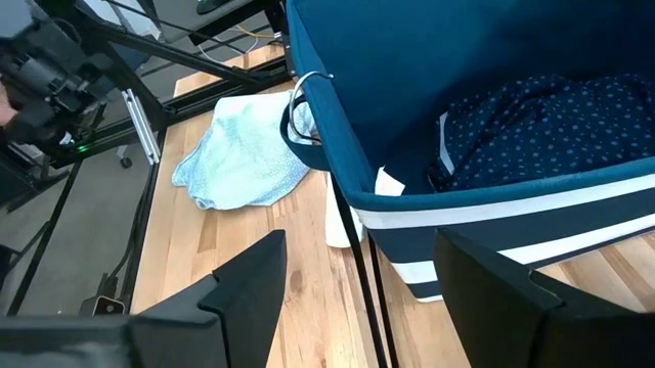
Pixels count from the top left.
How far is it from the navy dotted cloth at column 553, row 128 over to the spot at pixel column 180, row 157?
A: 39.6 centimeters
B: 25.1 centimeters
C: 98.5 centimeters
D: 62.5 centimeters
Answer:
D
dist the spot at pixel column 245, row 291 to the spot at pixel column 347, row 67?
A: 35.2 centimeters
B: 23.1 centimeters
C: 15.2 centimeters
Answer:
A
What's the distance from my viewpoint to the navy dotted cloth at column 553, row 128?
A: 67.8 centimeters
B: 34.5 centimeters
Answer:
B
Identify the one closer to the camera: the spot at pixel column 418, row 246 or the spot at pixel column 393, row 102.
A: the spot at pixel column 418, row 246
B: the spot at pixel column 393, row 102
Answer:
A
